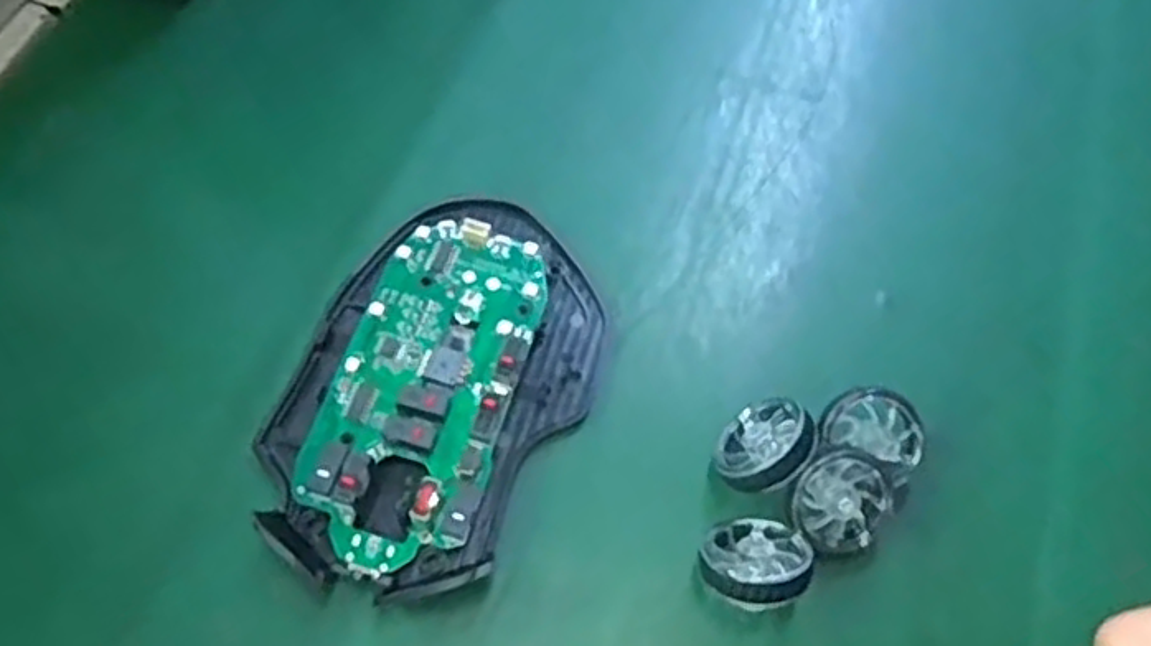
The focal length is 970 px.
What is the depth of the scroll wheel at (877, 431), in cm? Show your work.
Edge pixels: (826, 406), (923, 456)
Real size ≈ 2.8 cm
Size in pixels = √((923 - 826)² + (456 - 406)²) = 109 px
Distance from the camera = focal length · real size / size in pixels = 970 · 2.8 / 109 = 24.9 cm
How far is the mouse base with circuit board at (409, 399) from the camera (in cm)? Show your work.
Edge pixels: (540, 222), (322, 586)
Real size ≈ 11.2 cm
Size in pixels = √((540 - 322)² + (586 - 222)²) = 424 px
Distance from the camera = focal length · real size / size in pixels = 970 · 11.2 / 424 = 25.6 cm
